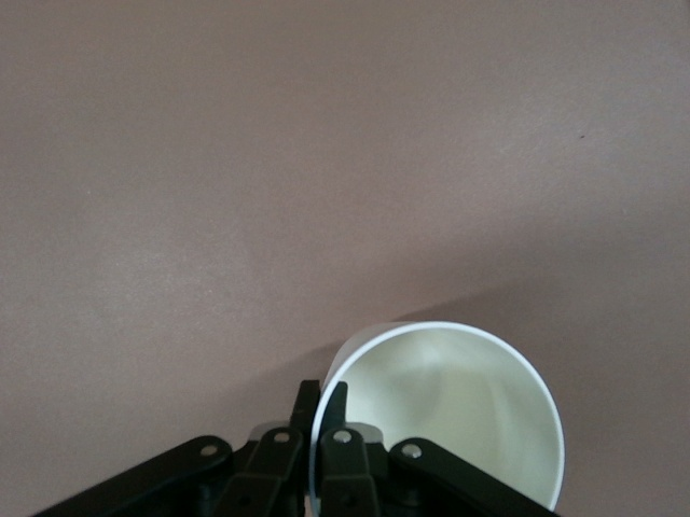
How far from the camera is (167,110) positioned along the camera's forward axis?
23.7 cm

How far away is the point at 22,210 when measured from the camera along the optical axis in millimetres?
235

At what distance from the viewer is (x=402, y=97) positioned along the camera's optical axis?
23.8 cm

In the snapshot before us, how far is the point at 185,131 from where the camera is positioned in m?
0.237

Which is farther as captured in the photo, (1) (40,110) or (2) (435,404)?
(1) (40,110)

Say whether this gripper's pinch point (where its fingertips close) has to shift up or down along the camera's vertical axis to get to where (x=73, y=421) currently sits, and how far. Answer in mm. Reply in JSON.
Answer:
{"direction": "down", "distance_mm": 26}

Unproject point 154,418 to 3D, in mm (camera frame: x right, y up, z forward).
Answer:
(-108, -87, 231)

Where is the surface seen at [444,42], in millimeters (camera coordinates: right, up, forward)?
(56, 128, 240)

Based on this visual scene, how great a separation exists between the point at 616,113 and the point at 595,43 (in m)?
0.043

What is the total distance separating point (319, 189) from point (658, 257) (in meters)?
0.197

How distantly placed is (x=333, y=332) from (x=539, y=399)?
115 mm

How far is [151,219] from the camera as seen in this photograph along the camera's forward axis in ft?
0.771

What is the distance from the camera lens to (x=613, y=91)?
239 mm

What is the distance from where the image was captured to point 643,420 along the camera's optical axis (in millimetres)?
233

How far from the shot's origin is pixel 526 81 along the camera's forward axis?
239mm

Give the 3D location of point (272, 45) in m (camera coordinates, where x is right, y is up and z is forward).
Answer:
(-0.044, 0.125, 0.239)

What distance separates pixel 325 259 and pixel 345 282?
18 mm

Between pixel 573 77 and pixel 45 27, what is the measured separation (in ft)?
0.999

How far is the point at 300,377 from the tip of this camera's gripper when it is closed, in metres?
0.070

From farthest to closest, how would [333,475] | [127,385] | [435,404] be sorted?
[127,385], [435,404], [333,475]

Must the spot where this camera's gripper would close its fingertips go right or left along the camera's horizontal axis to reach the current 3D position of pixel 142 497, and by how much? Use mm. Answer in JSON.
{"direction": "left", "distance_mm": 36}

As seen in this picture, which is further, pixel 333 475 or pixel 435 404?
pixel 435 404

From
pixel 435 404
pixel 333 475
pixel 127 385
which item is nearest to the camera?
pixel 333 475

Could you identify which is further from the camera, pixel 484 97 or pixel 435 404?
pixel 484 97

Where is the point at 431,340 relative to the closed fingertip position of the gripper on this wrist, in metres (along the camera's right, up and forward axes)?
(0.051, 0.024, 0.039)

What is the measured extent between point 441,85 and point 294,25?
91 mm

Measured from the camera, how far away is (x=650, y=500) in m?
0.232
